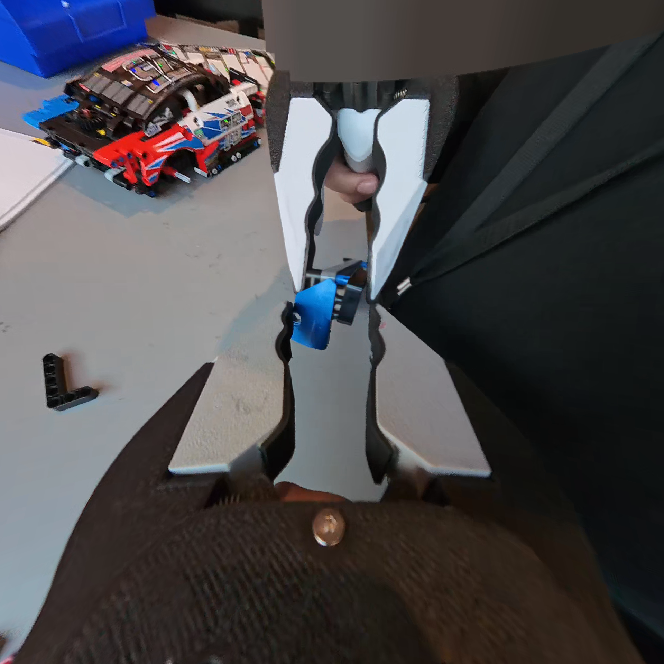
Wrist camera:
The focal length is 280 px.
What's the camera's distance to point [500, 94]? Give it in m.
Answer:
0.17 m.
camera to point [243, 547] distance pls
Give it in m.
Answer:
0.05 m.
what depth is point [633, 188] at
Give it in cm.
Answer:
11 cm.
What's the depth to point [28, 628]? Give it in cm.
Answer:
13 cm.
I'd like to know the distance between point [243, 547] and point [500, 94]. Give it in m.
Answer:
0.25 m.
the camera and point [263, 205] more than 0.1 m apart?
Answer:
Yes.
